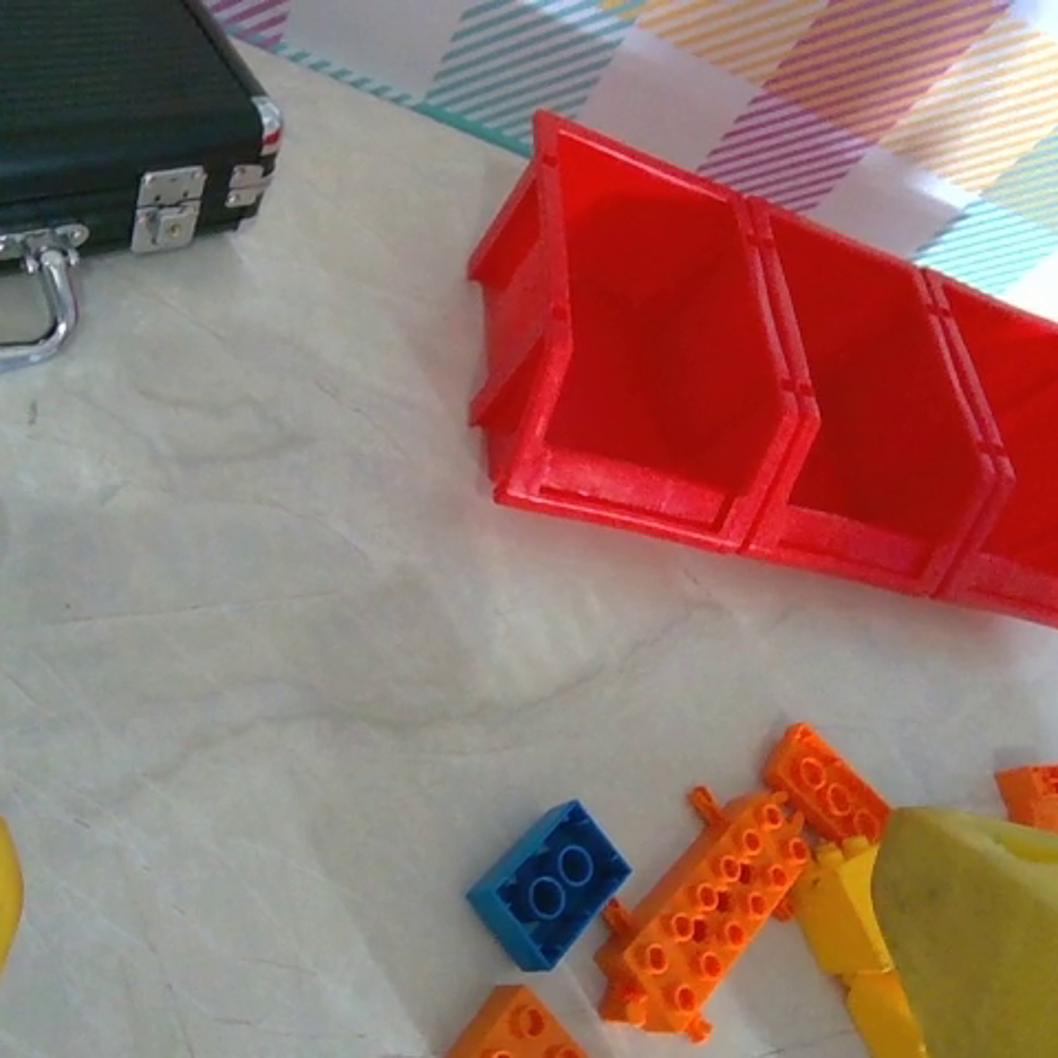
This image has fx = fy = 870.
Longest side of the blue brick — how long (m)? Reply in plain English.
The estimate for the length of the blue brick is 0.051 meters.
Teleop here, how wide is the blue brick so I can set the jaws (m)? Reply in plain English.
From the image, the width of the blue brick is estimated at 0.036 meters.
